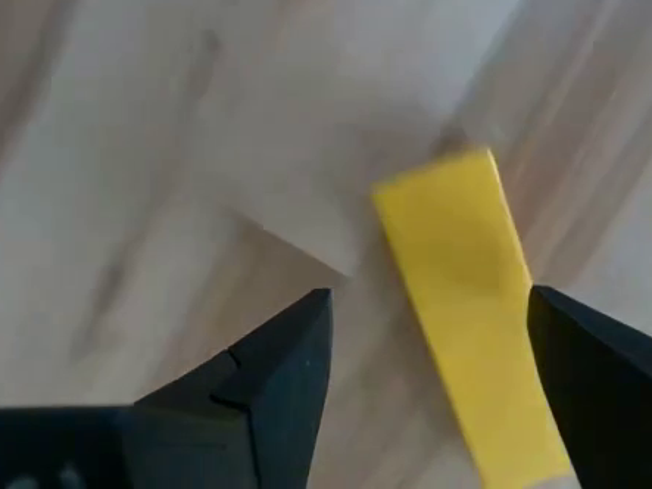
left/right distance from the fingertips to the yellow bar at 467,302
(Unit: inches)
0.3 inches right

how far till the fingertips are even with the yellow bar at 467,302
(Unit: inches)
0.3 inches

